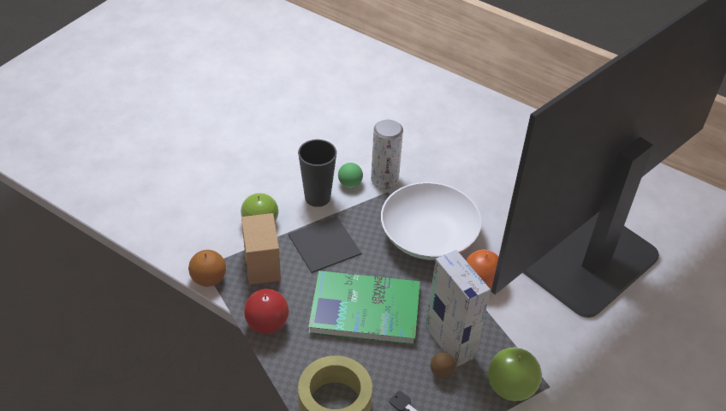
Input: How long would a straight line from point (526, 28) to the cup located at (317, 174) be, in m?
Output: 0.52
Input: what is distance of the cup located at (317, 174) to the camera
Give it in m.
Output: 1.56
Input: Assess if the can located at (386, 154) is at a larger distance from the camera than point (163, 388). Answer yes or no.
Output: No.
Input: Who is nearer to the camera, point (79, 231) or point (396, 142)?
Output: point (396, 142)
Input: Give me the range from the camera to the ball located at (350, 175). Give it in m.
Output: 1.64
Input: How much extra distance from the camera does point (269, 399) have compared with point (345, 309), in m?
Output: 0.59
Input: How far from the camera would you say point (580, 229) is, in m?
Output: 1.61
